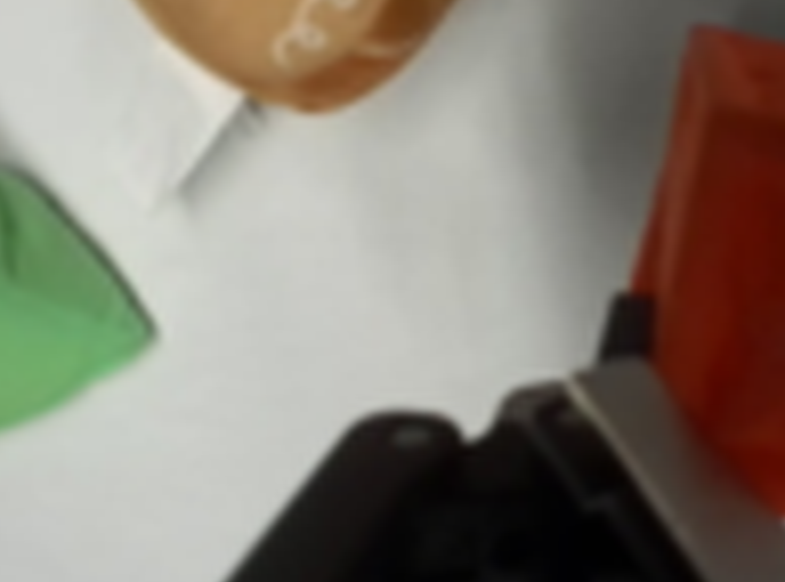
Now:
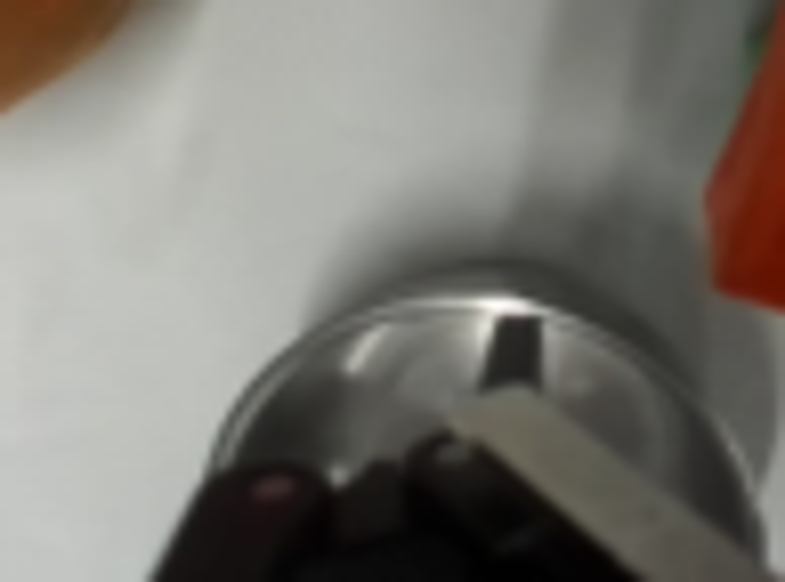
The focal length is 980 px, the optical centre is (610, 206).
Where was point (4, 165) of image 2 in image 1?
[395, 122]
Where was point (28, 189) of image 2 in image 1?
[421, 136]
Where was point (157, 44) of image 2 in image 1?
out of view
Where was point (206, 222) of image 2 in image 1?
[583, 110]
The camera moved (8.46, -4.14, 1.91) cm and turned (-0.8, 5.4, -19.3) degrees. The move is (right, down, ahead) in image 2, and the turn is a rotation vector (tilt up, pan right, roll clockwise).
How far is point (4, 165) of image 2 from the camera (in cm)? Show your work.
Same point in image 1: (395, 122)
Lens distortion: small
Corrected for the turn = (395, 122) rotated by (0.8, -5.4, 19.3) degrees = (341, 23)
Shift in x = 341 - 4 = 337 px
Pixels from centre = 341 - 610 = -269 px
Depth = (focal length × move right - pixels from centre × move ahead) / shift = (980 × 8.46 - (-269) × 1.91) / 337 = (8290.8 - (-513.79)) / 337 = 8804.59 / 337 = 26.1 cm
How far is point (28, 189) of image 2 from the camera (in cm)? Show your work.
Same point in image 1: (421, 136)
Lens distortion: small
Corrected for the turn = (421, 136) rotated by (0.8, -5.4, 19.3) degrees = (362, 45)
Shift in x = 362 - 28 = 334 px
Pixels from centre = 362 - 610 = -248 px
Depth = (focal length × move right - pixels from centre × move ahead) / shift = (980 × 8.46 - (-248) × 1.91) / 334 = (8290.8 - (-473.68)) / 334 = 8764.48 / 334 = 26.2 cm
